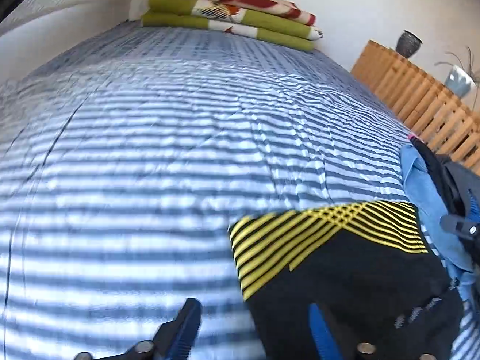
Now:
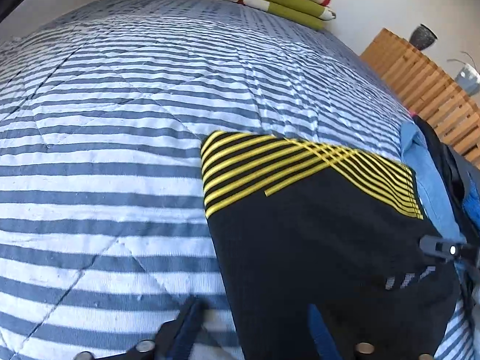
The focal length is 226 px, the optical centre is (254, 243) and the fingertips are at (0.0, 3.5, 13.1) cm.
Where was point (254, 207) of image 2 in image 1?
[281, 283]
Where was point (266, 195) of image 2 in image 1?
[290, 270]
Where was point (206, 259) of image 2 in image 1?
[247, 333]
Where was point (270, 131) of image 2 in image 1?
[284, 195]
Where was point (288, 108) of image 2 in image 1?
[297, 163]
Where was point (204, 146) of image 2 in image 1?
[233, 232]
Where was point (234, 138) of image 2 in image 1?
[259, 223]
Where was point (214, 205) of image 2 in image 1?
[249, 288]
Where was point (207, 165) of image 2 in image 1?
[238, 252]
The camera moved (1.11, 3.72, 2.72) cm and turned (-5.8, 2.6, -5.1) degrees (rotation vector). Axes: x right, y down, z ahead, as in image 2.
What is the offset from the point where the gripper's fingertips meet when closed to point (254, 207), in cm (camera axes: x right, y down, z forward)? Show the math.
In image 1: (281, 283)
Lens distortion: small
With the camera's turn undone = (281, 283) rotated by (5.8, -2.6, 5.1) degrees = (268, 261)
Disparity in y = 261 − 207 = 54 px
Pixels from centre = 261 − 243 = 18 px
Depth = (focal length × move down − pixels from centre × move ahead) ÷ disparity = (226 × 3.72 − 18 × 2.72) ÷ 54 = (840.72 − 48.96) ÷ 54 = 791.76 ÷ 54 = 14.7 cm
Right of the camera = (x − centre x) × depth ÷ focal length = (254 − 254) × 14.7 ÷ 226 = 0.0 cm
Down from the camera = (y − centre y) × depth ÷ focal length = (207 − 243) × 14.7 ÷ 226 = -2.3 cm
From the fingertips = (right, down, depth) − fingertips = (0.0, -2.3, 14.7) − (0.0, 3.5, 13.1) = (0.0, -5.8, 1.6) cm
Would the fingertips close on that exact spot? no
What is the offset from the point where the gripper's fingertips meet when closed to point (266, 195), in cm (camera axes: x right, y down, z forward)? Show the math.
In image 1: (290, 270)
Lens distortion: small
With the camera's turn undone = (290, 270) rotated by (5.8, -2.6, 5.1) degrees = (278, 250)
Disparity in y = 250 − 195 = 55 px
Pixels from centre = 250 − 243 = 7 px
Depth = (focal length × move down − pixels from centre × move ahead) ÷ disparity = (226 × 3.72 − 7 × 2.72) ÷ 55 = (840.72 − 19.04) ÷ 55 = 821.68 ÷ 55 = 14.9 cm
Right of the camera = (x − centre x) × depth ÷ focal length = (266 − 254) × 14.9 ÷ 226 = 0.8 cm
Down from the camera = (y − centre y) × depth ÷ focal length = (195 − 243) × 14.9 ÷ 226 = -3.2 cm
From the fingertips = (right, down, depth) − fingertips = (0.8, -3.2, 14.9) − (0.0, 3.5, 13.1) = (0.8, -6.7, 1.8) cm
Would the fingertips close on that exact spot? no
